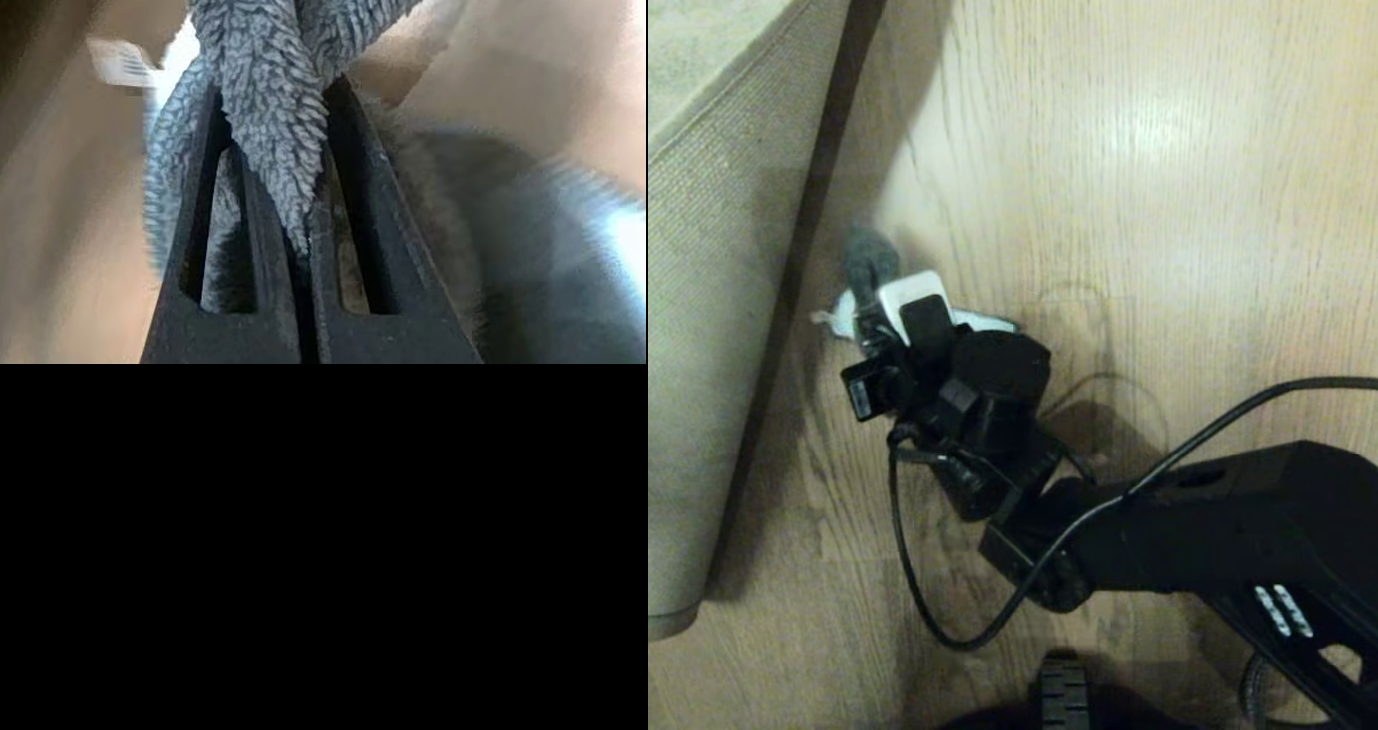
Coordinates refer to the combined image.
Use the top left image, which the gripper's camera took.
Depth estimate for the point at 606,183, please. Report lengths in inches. 6.4 in
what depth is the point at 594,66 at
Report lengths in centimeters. 16.2 cm
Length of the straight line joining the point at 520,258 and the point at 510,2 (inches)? 2.2 in
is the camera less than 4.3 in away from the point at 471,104 no
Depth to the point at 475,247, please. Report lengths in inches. 6.8 in
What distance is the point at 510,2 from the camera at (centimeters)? 16.6 cm
